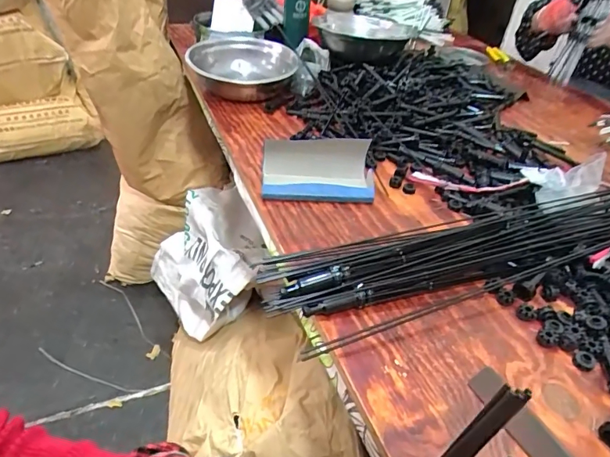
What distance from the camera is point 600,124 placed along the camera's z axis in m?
0.830

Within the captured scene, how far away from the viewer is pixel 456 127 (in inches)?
31.72

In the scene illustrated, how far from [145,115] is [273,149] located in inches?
24.47

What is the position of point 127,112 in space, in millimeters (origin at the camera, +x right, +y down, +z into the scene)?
(-456, -298, 1139)

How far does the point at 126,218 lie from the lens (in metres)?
1.454

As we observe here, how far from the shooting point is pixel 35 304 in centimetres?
147.6

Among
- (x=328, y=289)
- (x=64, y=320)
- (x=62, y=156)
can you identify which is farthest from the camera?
(x=62, y=156)

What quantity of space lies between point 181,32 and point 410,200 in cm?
97.1

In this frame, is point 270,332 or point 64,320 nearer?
point 270,332

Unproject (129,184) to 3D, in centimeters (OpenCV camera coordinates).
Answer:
(-53.6, -13.5, 135.7)

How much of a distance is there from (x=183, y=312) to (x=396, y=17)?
1.061 m

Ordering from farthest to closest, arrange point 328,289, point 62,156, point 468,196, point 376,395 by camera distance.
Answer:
point 62,156 → point 468,196 → point 328,289 → point 376,395

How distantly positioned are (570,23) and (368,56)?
570 millimetres

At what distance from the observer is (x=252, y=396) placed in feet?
2.730

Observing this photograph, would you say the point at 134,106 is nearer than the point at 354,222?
No

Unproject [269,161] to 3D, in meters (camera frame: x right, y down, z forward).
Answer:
(-0.055, -0.103, 0.685)

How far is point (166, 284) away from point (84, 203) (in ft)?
3.505

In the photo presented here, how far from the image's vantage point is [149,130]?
3.843ft

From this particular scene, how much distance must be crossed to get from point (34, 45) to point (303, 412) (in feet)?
7.142

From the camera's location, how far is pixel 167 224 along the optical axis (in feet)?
4.466

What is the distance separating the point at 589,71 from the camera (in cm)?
118.7

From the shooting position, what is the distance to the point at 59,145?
2.302m

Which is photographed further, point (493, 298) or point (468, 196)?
point (468, 196)
